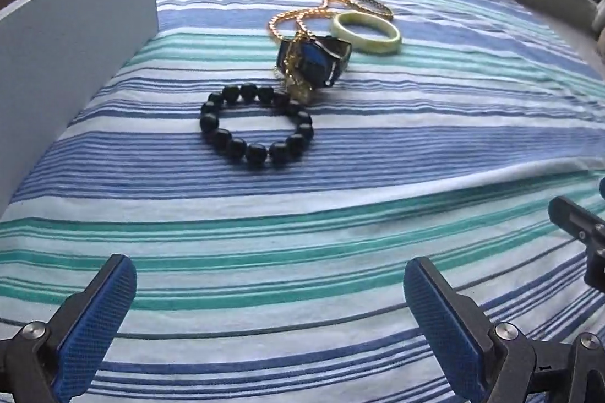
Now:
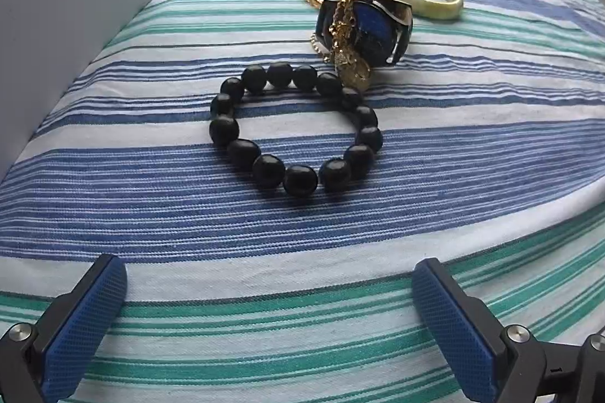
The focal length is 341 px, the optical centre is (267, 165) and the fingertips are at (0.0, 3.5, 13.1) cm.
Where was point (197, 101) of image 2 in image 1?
[192, 106]
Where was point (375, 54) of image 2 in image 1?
[316, 79]
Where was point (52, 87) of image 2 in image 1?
[86, 91]
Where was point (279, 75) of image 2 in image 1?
[247, 92]
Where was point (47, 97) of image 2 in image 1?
[82, 97]
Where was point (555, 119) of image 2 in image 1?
[466, 125]
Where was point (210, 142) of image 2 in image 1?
[200, 131]
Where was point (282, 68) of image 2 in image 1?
[250, 87]
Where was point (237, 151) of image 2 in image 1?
[217, 136]
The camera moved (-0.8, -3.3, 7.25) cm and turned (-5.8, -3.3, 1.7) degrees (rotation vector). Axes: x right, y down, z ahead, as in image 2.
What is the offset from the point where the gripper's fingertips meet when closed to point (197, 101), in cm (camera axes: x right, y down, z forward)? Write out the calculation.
In image 1: (192, 106)
Lens distortion: small
Without the rotation = (192, 106) rotated by (5.8, 3.3, -1.7) degrees = (209, 73)
Disparity in y = 73 - 101 = -28 px
Pixels from centre = 73 - 165 = -92 px
Depth = (focal length * move down - pixels from centre * move ahead) / disparity = (341 * (-3.3) - (-92) * 7.25) / (-28) = (-1125.3 - (-667)) / (-28) = -458.3 / (-28) = 16.4 cm
Right of the camera: about -3.5 cm
Down from the camera: about -3.2 cm
Offset = (right, down, depth) - fingertips = (-3.5, -3.2, 16.4) - (0.0, 3.5, 13.1) = (-3.5, -6.7, 3.3) cm
Between the fingers? no
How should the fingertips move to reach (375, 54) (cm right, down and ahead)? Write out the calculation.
In image 1: (316, 79)
Lens distortion: too large to triangulate
Depth by eye: about 16.1 cm
Right of the camera: about 5.5 cm
Down from the camera: about -5.6 cm
Offset = (right, down, depth) - fingertips = (5.5, -5.6, 16.1) - (0.0, 3.5, 13.1) = (5.5, -9.1, 3.0) cm
Between the fingers? no
